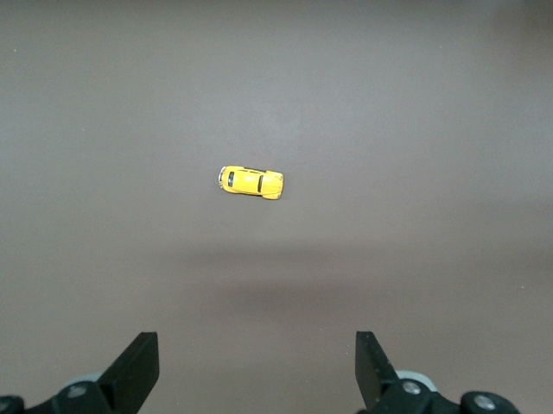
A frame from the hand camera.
Relative to the camera, the yellow beetle car sits at a depth of 562 millimeters.
Lining my fingers up with the yellow beetle car takes a sideways move of 58 millimeters to the left.
To line the gripper up with the yellow beetle car in its own frame, it must move 77 millimeters up.
